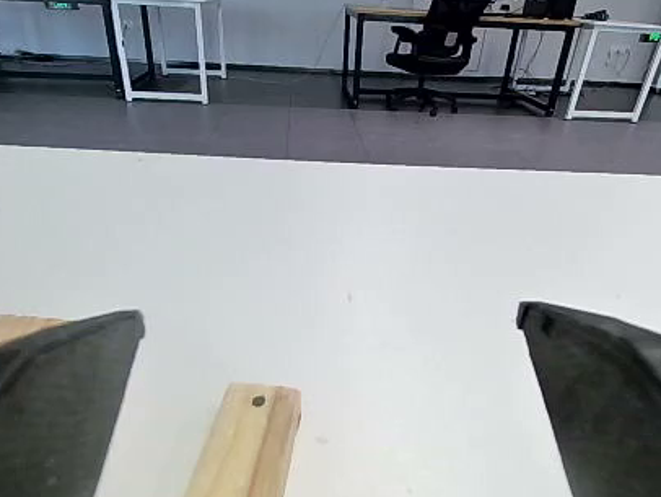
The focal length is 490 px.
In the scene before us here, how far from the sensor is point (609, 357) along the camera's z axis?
0.068m

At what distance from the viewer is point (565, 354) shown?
0.268ft

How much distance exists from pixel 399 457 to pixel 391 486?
0.036 ft

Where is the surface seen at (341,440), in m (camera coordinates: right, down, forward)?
(0.004, 0.064, 0.161)

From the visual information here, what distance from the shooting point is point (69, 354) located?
2.91 inches

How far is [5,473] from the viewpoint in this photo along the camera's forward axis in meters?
0.059

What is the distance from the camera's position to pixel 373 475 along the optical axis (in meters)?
0.151

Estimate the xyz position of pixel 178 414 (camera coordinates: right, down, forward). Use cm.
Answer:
(-5.1, 5.6, 16.8)

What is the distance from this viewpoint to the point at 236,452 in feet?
0.455

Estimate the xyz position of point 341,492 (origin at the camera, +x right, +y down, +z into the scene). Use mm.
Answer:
(3, 73, 145)

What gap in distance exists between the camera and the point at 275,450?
0.142 metres

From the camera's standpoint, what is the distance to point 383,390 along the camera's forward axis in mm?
183

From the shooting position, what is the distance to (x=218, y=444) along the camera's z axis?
0.142 metres
